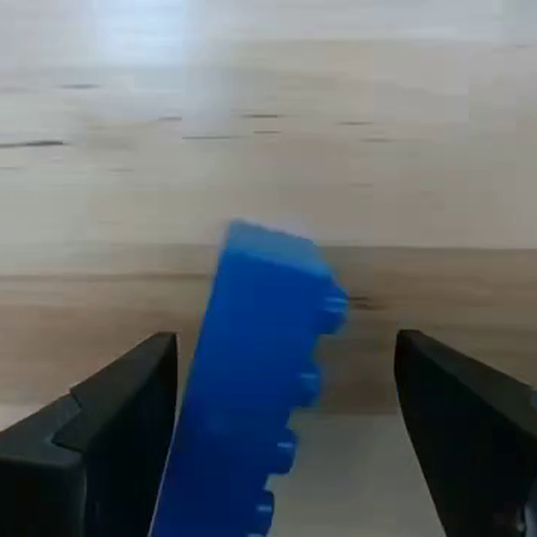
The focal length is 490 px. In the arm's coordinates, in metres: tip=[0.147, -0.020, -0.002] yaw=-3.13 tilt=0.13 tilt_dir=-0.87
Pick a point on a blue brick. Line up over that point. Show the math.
Blue brick: at (260, 372)
Where the gripper would land: (282, 352)
Gap right in the picture ≈ -0.005 m
Gap up in the picture ≈ 0.006 m (measured parallel to the ground, though from here the point appears below the landing spot)
Picture right, in the arm's axes = (cos(yaw), sin(yaw)) = (cos(-3.13), sin(-3.13)) = (-1.000, -0.012)
Picture up, in the arm's axes = (-sin(yaw), cos(yaw)) = (0.012, -1.000)
Move = gap right × picture right + gap up × picture up = -0.005 × (-1.000, -0.012) + 0.006 × (0.012, -1.000) = (0.005, -0.006) m
Goal = tip + move = (0.147, -0.020) + (0.005, -0.006) = (0.152, -0.026) m
Length of the move = √(0.005² + (-0.006)²) = 0.008 m
Lined up to begin with (within 0.02 m)? 0.008 < 0.02, so yes
